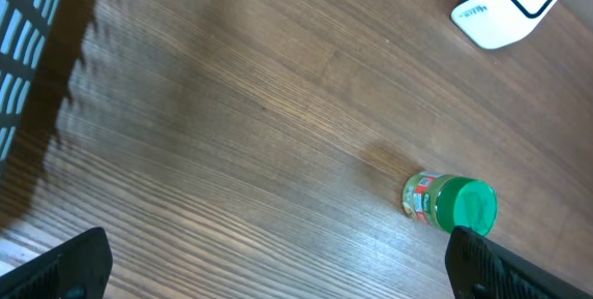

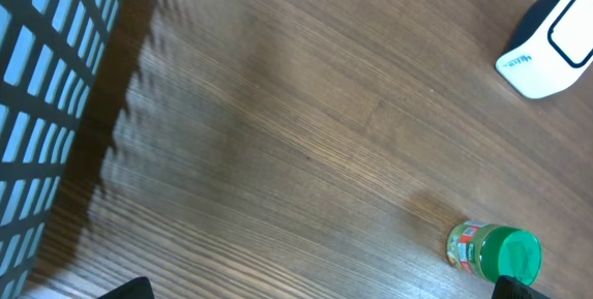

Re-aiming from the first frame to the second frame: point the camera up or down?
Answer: up
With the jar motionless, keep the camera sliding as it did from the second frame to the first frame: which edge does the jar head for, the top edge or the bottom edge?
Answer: the top edge
